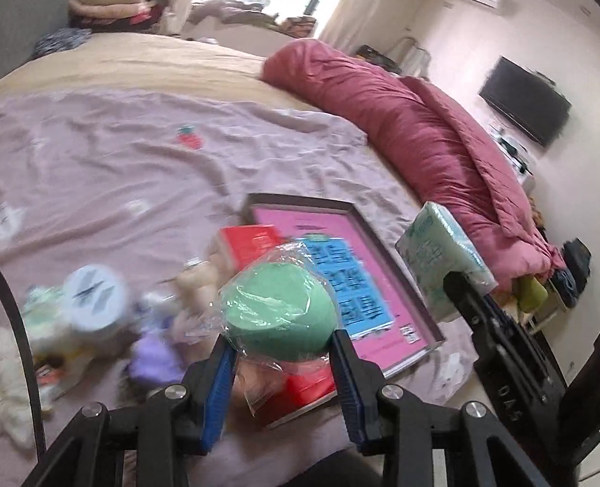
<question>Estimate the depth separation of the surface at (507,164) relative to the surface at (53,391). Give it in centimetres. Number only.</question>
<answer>53.8</answer>
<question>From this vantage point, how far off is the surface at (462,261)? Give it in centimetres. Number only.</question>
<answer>17.5</answer>
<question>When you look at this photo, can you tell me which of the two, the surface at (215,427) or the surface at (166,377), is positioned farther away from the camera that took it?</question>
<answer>surface at (166,377)</answer>
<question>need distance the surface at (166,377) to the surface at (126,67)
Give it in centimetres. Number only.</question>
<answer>100.8</answer>
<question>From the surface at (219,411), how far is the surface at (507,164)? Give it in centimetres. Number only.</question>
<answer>94.4</answer>
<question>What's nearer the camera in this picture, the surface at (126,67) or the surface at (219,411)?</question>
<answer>surface at (219,411)</answer>
